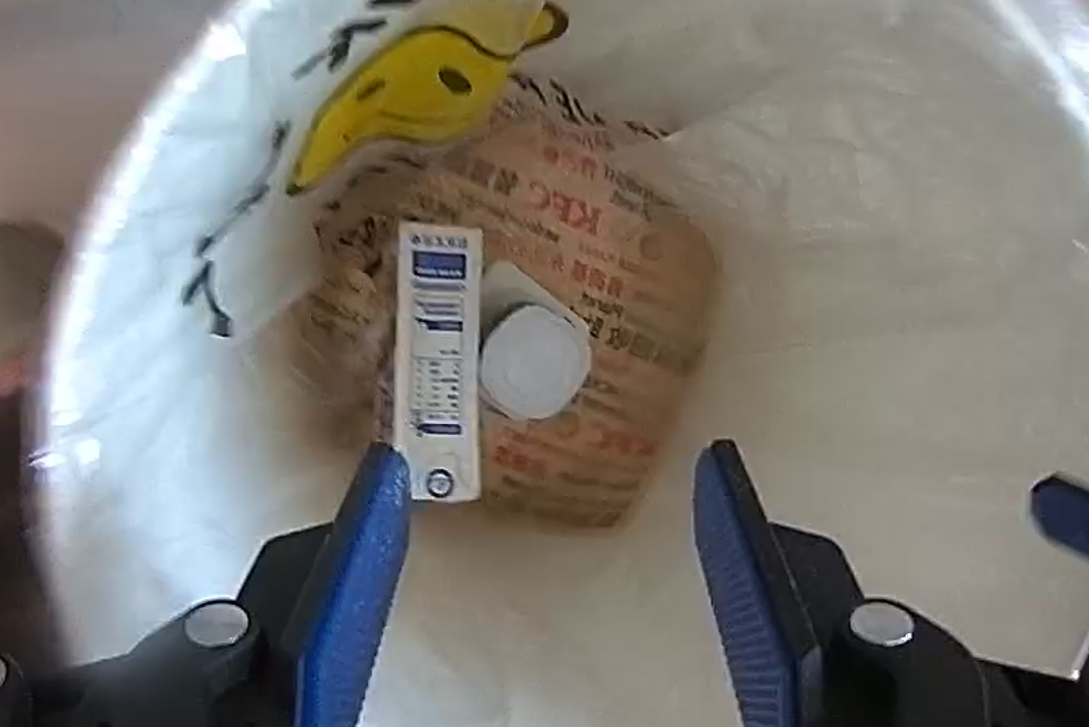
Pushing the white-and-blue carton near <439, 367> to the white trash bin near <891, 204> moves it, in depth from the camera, closer
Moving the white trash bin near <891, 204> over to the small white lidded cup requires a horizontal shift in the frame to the left.
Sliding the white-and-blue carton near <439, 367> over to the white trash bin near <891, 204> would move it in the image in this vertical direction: up.
